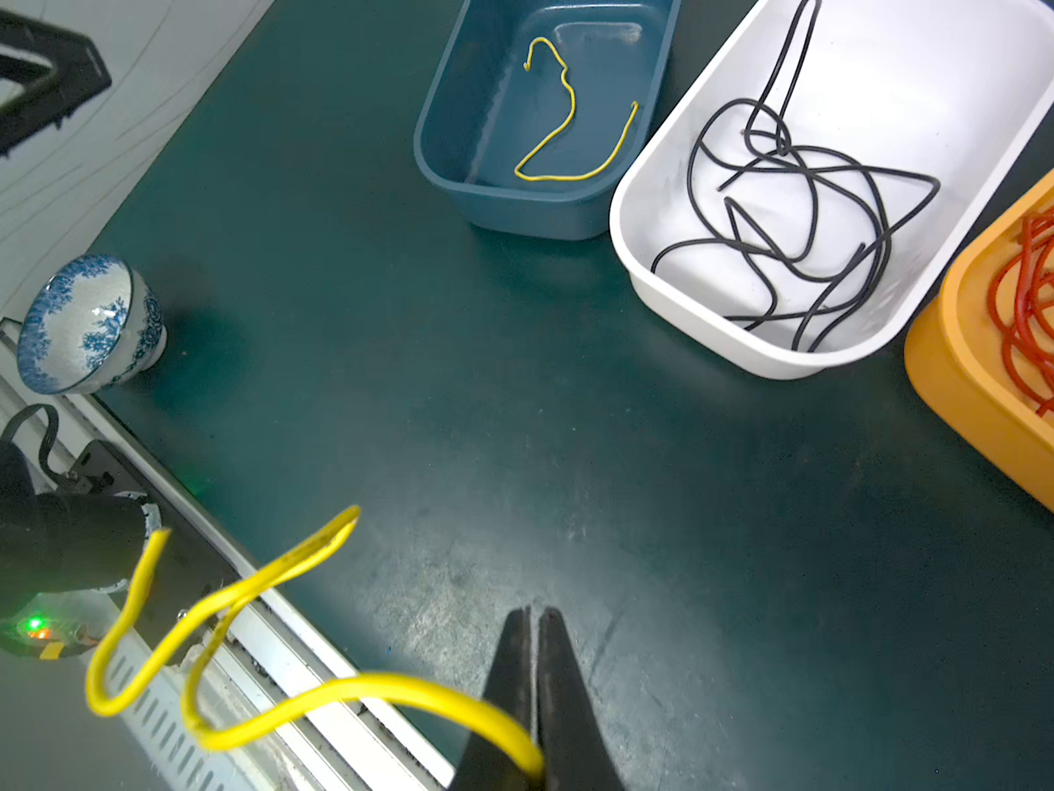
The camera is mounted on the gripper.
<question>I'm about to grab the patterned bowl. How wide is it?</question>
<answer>~12.5 cm</answer>
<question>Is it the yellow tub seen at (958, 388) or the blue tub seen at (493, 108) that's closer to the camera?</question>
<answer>the yellow tub</answer>
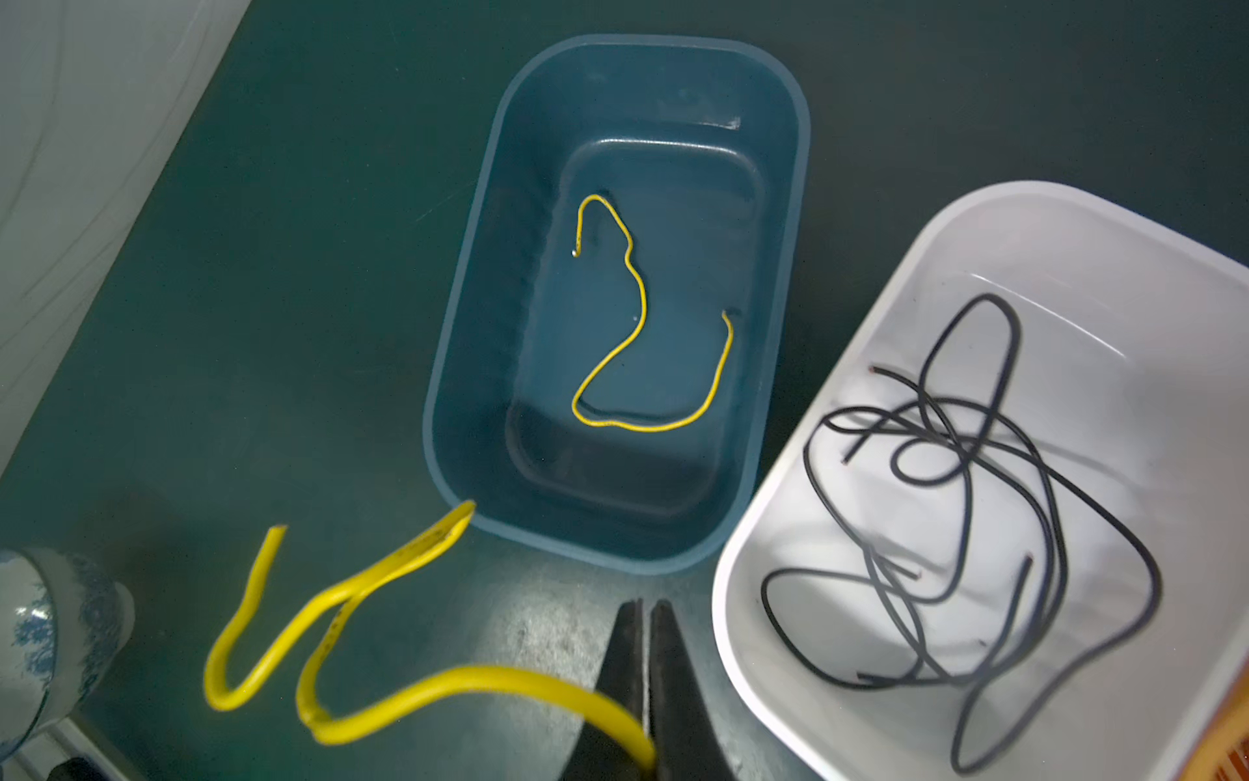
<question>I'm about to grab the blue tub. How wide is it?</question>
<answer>~16.5 cm</answer>
